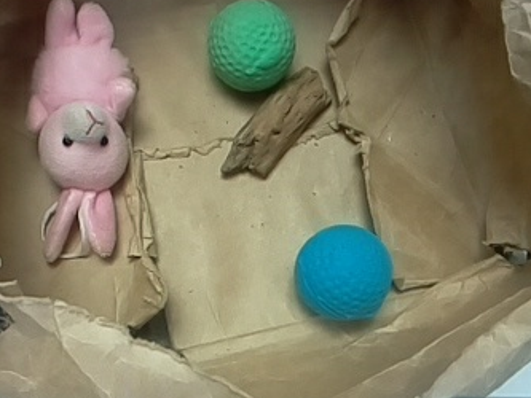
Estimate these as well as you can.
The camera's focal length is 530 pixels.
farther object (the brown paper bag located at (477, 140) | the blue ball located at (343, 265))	brown paper bag
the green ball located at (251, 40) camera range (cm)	22.2
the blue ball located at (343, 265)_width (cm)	3.9
